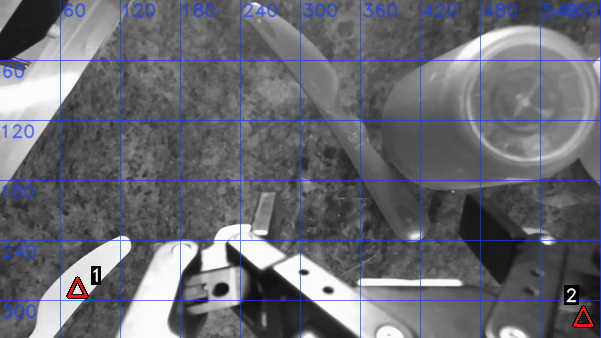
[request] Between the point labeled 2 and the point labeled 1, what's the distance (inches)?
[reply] 10.3
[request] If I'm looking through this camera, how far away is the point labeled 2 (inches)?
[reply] 4.5
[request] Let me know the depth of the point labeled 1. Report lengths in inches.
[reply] 8.7
